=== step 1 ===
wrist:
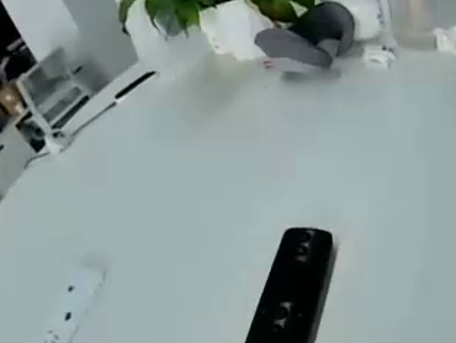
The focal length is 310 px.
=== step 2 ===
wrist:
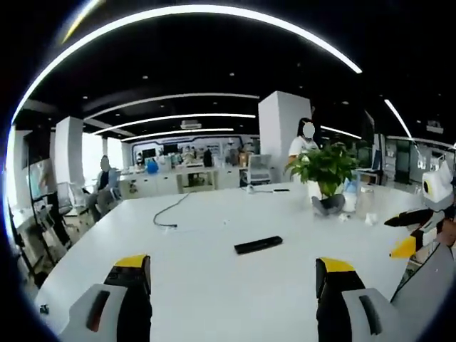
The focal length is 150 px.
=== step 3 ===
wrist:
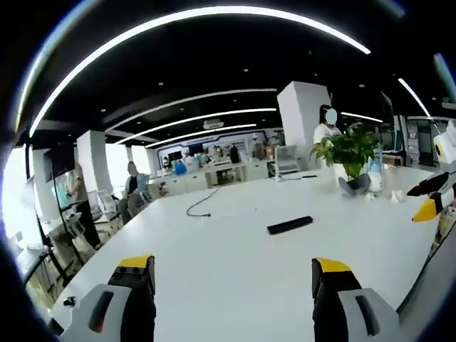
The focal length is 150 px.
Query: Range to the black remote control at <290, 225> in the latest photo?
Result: About 42.7 centimeters.
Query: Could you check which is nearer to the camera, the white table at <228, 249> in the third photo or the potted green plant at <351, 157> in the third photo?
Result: The white table.
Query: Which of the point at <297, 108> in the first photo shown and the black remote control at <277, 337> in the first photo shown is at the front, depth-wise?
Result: The black remote control at <277, 337> in the first photo shown.
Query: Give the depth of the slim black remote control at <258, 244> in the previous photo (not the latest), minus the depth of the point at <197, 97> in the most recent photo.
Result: -288.7 centimeters.
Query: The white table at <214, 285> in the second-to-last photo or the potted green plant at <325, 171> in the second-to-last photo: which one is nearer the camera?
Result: The white table.
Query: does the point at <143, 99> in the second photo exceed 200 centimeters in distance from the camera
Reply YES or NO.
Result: YES.
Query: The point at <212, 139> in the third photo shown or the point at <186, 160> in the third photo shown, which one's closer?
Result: The point at <186, 160> in the third photo shown.
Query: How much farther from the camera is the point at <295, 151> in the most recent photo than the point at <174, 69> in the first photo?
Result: 220.2 centimeters.
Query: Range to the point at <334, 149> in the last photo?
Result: About 62.2 centimeters.
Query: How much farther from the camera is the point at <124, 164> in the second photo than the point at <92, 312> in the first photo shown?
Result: 419.3 centimeters.
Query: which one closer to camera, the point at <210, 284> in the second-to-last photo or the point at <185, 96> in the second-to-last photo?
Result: The point at <210, 284> in the second-to-last photo.
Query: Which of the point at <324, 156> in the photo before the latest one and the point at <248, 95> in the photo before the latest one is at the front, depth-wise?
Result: The point at <324, 156> in the photo before the latest one.
